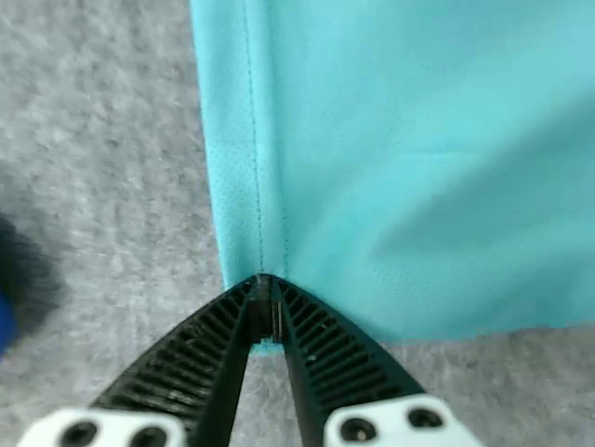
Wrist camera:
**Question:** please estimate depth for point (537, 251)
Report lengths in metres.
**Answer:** 0.116 metres.

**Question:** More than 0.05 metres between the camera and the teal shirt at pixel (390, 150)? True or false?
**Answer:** True.

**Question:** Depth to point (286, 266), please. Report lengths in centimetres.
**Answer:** 12.3 centimetres.

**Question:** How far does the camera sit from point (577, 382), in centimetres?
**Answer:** 12.7 centimetres.

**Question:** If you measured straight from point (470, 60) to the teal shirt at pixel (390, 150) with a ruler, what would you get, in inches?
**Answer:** 1.1 inches.

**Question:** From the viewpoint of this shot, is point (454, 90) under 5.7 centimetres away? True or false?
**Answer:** False.

